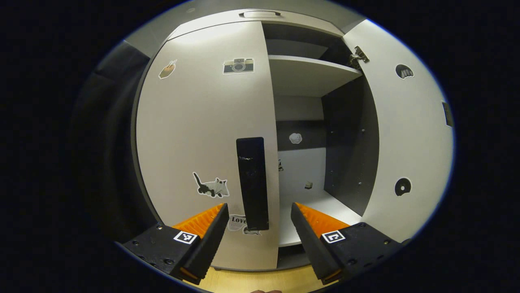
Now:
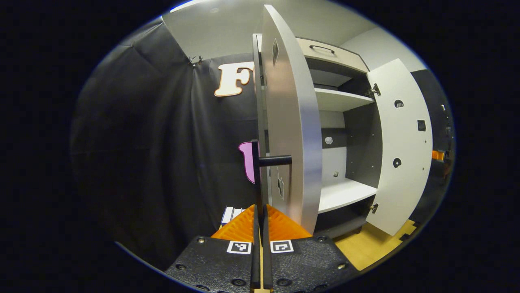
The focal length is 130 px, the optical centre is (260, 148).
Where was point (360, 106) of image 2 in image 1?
[342, 85]
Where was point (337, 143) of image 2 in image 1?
[311, 142]
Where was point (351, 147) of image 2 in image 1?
[331, 149]
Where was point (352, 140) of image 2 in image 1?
[332, 139]
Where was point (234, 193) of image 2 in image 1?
hidden
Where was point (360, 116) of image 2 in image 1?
[344, 102]
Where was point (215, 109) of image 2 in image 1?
hidden
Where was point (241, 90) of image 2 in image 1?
hidden
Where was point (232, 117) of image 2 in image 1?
hidden
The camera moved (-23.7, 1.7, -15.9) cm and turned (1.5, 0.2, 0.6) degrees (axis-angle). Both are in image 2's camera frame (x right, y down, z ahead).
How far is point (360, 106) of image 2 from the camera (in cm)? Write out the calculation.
In image 1: (342, 85)
Lens distortion: too large to triangulate
Depth ≈ 47.1 cm
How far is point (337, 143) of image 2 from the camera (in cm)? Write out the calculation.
In image 1: (311, 142)
Lens distortion: too large to triangulate
Depth ≈ 64.3 cm
